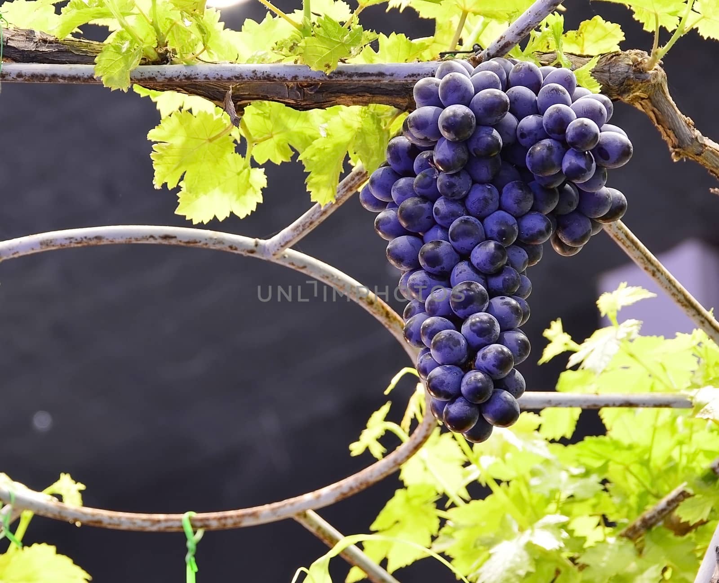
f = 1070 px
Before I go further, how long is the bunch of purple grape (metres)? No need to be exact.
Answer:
roughly 0.20 meters
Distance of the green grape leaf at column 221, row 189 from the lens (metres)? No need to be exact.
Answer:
roughly 0.76 meters
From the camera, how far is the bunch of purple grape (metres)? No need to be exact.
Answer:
roughly 0.59 meters
